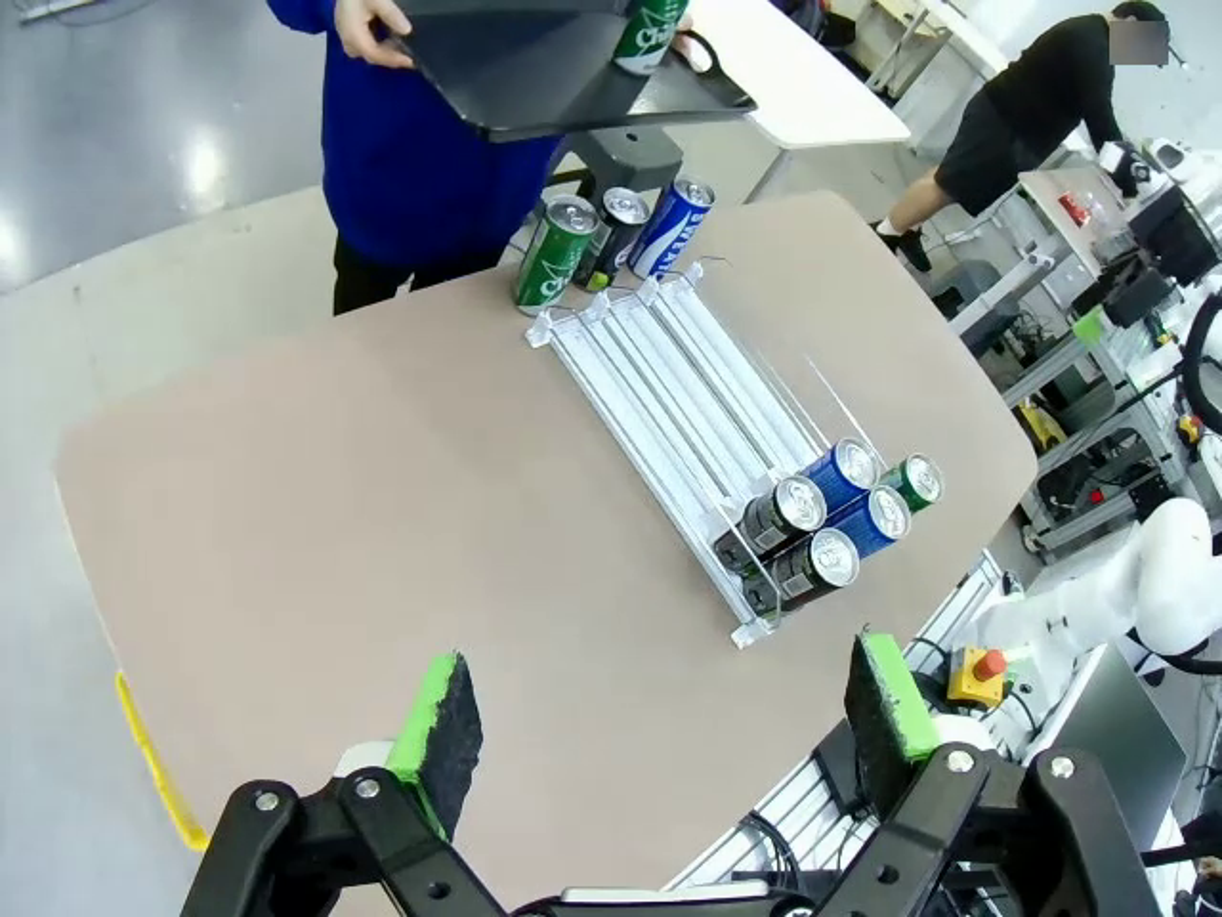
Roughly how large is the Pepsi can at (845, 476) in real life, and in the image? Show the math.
Physical span: about 5.2 cm
Opposite edges: (828, 449), (859, 498)
Span in pixels = sqrt((859 - 828)^2 + (498 - 449)^2) = 58 px
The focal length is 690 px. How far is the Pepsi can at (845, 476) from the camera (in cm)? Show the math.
Depth = focal length * physical span / span in pixels = 690 * 5.2 / 58 = 61.9 cm
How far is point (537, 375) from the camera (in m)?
0.677
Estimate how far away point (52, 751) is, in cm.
95.0
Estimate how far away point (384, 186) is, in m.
0.754
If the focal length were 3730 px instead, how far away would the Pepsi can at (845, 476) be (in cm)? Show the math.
Depth = focal length * physical span / span in pixels = 3730 * 5.2 / 58 = 334.4 cm
